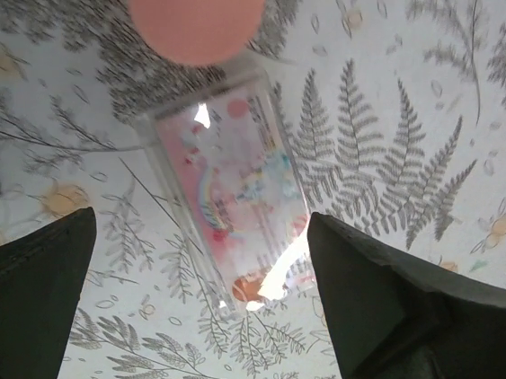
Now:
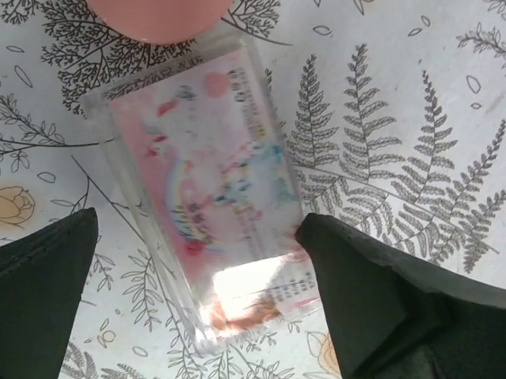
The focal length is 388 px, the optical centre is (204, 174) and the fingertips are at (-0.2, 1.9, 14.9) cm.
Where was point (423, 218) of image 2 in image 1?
[401, 197]
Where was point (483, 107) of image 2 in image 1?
[445, 107]
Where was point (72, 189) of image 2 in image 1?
[120, 186]
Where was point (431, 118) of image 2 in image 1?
[406, 117]
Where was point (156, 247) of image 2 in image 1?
[189, 232]
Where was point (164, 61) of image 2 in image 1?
[197, 85]
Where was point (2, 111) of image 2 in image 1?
[62, 123]
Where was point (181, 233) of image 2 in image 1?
[210, 223]
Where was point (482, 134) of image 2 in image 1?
[445, 128]
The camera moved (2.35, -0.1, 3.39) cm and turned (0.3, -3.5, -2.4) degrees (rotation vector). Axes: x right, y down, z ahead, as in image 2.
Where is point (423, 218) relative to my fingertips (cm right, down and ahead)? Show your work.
In image 1: (401, 197)
Lens distortion: small
Without the rotation = (401, 197) rotated by (-0.3, 3.5, 2.4) degrees = (431, 209)
Parallax in y = 209 − 218 = -9 px, too small to triangulate
Depth by eye ≈ 17.0 cm
Right of the camera = (x − centre x) × depth / focal length = (423 − 204) × 17.0 / 388 = 9.6 cm
Down from the camera = (y − centre y) × depth / focal length = (218 − 174) × 17.0 / 388 = 1.9 cm
Offset = (right, down, depth) − fingertips = (9.6, 1.9, 17.0) − (-0.2, 1.9, 14.9) = (9.8, 0.0, 2.1) cm
If I closed now, would that point be between the fingertips? no
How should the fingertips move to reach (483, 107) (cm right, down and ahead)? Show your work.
In image 1: (445, 107)
Lens distortion: small
Without the rotation = (445, 107) rotated by (-0.3, 3.5, 2.4) degrees = (482, 117)
Parallax in y = 117 − 107 = 10 px
Pixels from centre = 117 − 174 = -57 px
Depth = (focal length × move down − pixels from centre × move ahead) / parallax = (388 × (-0.1) − (-57) × 3.39) / 10 = (-38.8 − (-193.23)) / 10 = 154.43 / 10 = 15.4 cm
Right of the camera = (x − centre x) × depth / focal length = (483 − 204) × 15.4 / 388 = 11.1 cm
Down from the camera = (y − centre y) × depth / focal length = (107 − 174) × 15.4 / 388 = -2.7 cm
Offset = (right, down, depth) − fingertips = (11.1, -2.7, 15.4) − (-0.2, 1.9, 14.9) = (11.3, -4.6, 0.5) cm
If I closed now, would that point be between the fingertips? no
